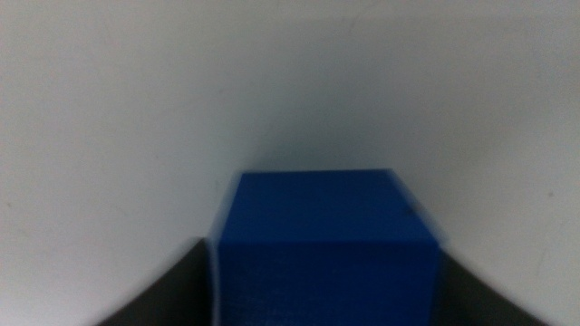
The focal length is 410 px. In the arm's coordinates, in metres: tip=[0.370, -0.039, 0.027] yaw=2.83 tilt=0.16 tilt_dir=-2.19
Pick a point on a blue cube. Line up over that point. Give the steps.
Blue cube: at (326, 244)
Where the gripper would land: (309, 275)
Offset right in the image ≈ 0.002 m
Offset up in the image ≈ 0.020 m
Image right, in the arm's axes = (cos(yaw), sin(yaw)) = (cos(2.83), sin(2.83)) = (-0.952, 0.307)
Image up, in the arm's axes = (-sin(yaw), cos(yaw)) = (-0.307, -0.952)
Move = offset right · image right + offset up · image up = 0.002 · (-0.952, 0.307) + 0.020 · (-0.307, -0.952) = (-0.008, -0.018) m
Target = tip + move = (0.370, -0.039) + (-0.008, -0.018) = (0.362, -0.057) m
Distance to move = √((-0.008)² + (-0.018)²) = 0.01970 m
Lined up before the move (within 0.02 m)? 0.01970 < 0.02, so yes
